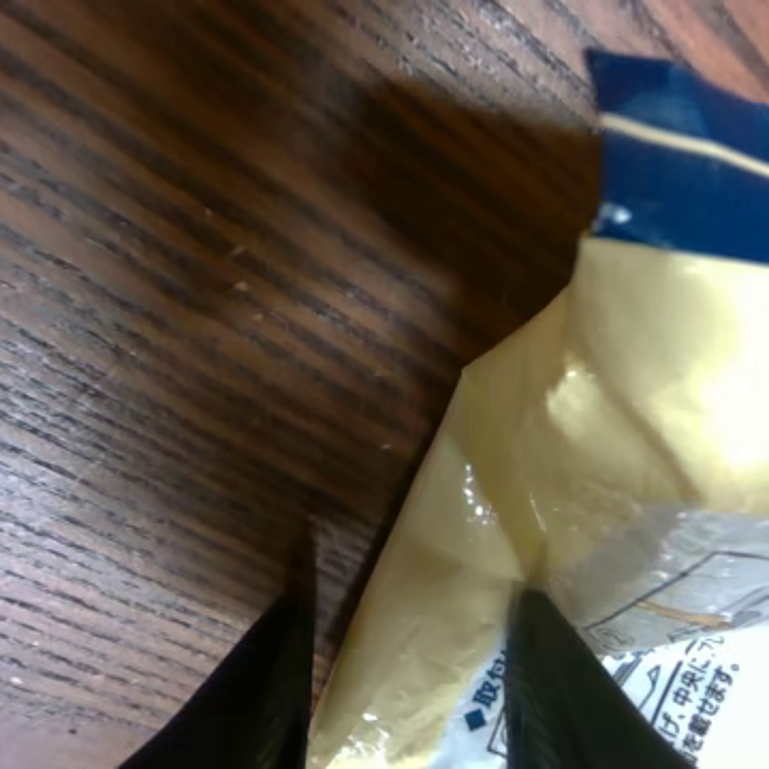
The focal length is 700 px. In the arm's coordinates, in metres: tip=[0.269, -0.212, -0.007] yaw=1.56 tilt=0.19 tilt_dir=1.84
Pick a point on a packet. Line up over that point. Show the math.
Packet: pixel (761, 436)
Going straight down, the gripper lands at: (388, 631)
Error right in the image ~ 0.046 m
Error up in the image ~ 0.029 m
Image right, in the arm's axes = (cos(yaw), sin(yaw)) = (cos(1.56), sin(1.56)) = (0.011, 1.000)
Image up, in the arm's axes = (-sin(yaw), cos(yaw)) = (-1.000, 0.011)
Move = error right * image right + error up * image up = 0.046 * (0.011, 1.000) + 0.029 * (-1.000, 0.011) = (-0.028, 0.046) m
Target = tip + move = (0.269, -0.212) + (-0.028, 0.046) = (0.241, -0.166) m
Length of the move = sqrt((-0.028)**2 + 0.046**2) = 0.054 m
Lined up before moving (within 0.02 m)? 0.054 >= 0.02, so no
